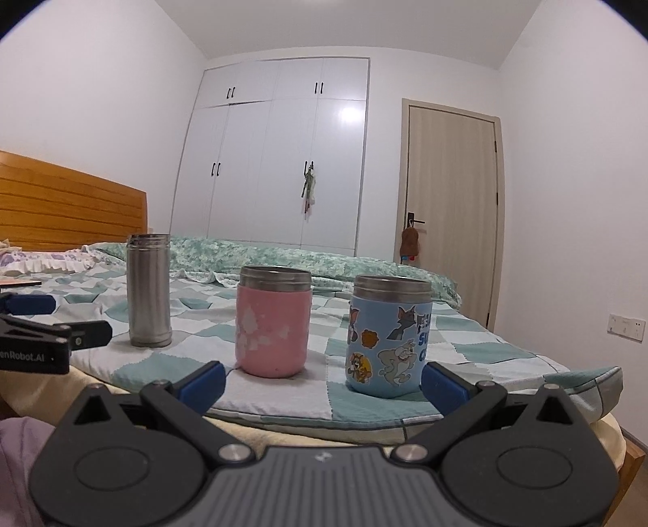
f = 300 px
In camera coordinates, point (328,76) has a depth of 2.3 meters.
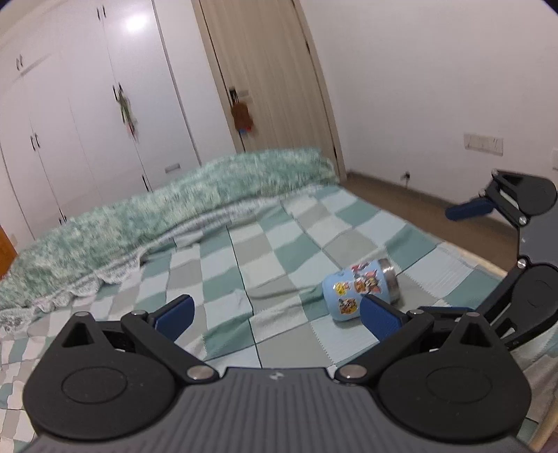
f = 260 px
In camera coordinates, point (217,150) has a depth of 2.0 meters.
